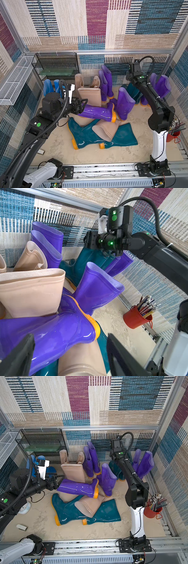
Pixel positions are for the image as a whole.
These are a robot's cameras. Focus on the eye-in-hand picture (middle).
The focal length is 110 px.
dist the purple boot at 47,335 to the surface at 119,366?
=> It comes to 189 millimetres.
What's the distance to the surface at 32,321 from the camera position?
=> Roughly 263 millimetres from the viewpoint.
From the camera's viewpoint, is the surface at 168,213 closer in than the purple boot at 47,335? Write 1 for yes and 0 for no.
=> 0
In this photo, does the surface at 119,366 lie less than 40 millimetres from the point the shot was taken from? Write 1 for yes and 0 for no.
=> 0
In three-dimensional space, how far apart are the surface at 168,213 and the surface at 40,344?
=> About 802 millimetres, straight-line.
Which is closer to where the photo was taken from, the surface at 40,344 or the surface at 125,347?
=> The surface at 40,344 is closest.
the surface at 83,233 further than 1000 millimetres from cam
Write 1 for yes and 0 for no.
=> 0
